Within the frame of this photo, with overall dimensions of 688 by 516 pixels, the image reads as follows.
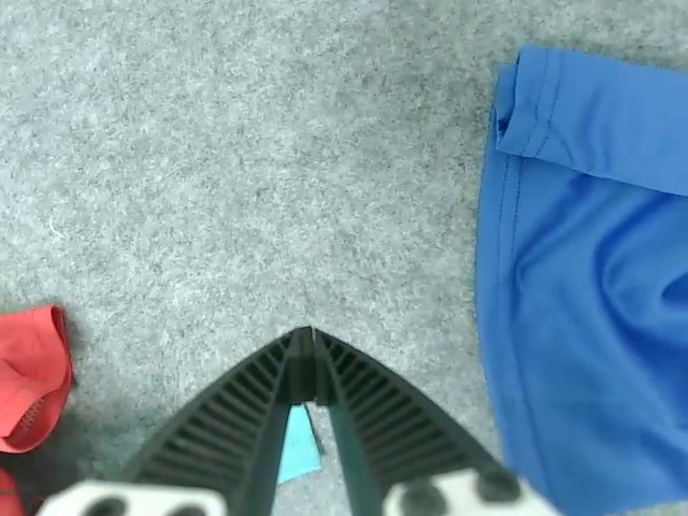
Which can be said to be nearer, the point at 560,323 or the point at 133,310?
the point at 560,323

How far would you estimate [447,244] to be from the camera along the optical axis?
0.823 ft

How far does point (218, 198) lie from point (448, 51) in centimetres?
14.1

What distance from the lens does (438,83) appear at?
0.807ft

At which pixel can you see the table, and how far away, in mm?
[215,162], 263 mm

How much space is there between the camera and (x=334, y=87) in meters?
0.252

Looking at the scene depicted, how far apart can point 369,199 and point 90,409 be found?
0.199m

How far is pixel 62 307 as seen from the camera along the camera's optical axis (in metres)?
0.278

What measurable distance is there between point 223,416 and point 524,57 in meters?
0.208

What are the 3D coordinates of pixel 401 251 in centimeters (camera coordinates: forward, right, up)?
(25.4, 3.1, 0.4)

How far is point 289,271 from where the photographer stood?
0.262m

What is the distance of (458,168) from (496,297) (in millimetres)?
68

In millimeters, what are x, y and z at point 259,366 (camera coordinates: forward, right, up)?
(113, -19, -25)

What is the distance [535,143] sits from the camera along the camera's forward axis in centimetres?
22.8

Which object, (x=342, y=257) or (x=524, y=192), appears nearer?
(x=524, y=192)

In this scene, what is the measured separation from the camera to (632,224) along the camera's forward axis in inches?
9.20

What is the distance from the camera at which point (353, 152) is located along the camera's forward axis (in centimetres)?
25.3

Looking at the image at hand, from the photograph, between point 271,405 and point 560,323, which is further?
point 560,323
